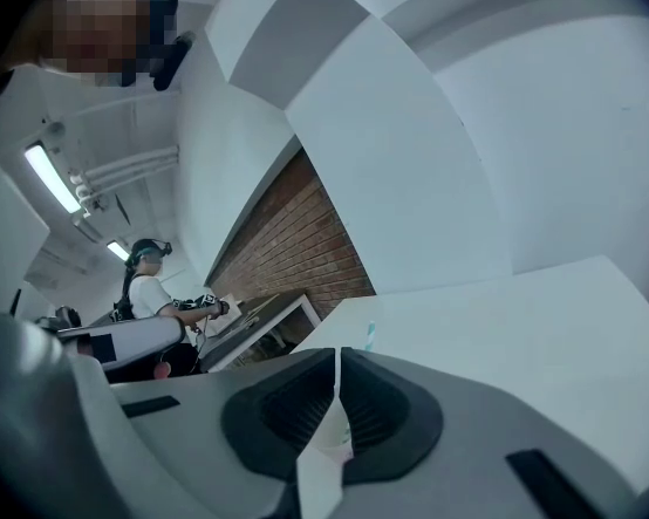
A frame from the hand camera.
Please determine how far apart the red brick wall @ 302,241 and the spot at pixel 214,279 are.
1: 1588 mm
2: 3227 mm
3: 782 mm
2
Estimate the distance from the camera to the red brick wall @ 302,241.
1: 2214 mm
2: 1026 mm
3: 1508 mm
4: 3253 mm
2
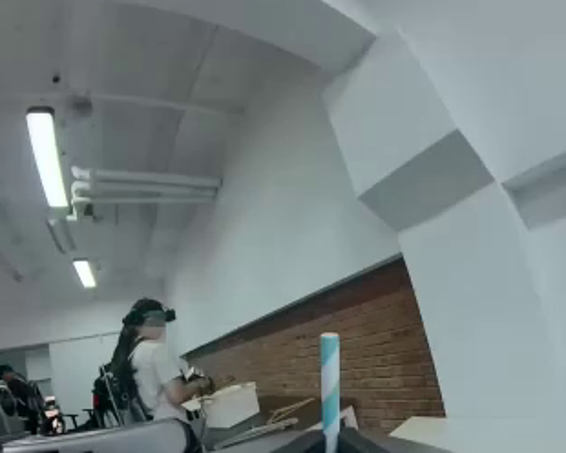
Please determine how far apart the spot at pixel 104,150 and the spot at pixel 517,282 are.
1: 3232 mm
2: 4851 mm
1
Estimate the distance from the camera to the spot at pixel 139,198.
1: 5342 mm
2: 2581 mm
2
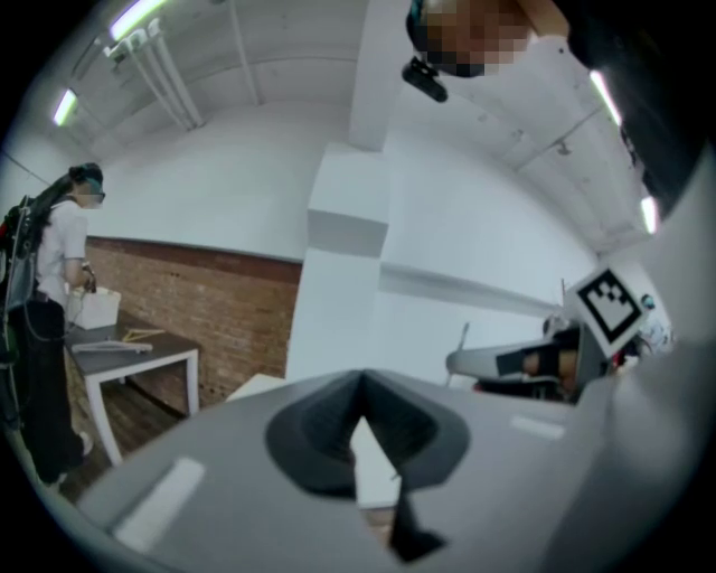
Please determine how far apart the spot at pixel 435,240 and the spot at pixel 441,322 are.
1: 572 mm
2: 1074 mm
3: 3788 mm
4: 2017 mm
1
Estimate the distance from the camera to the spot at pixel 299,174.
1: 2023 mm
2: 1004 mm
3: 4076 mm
2
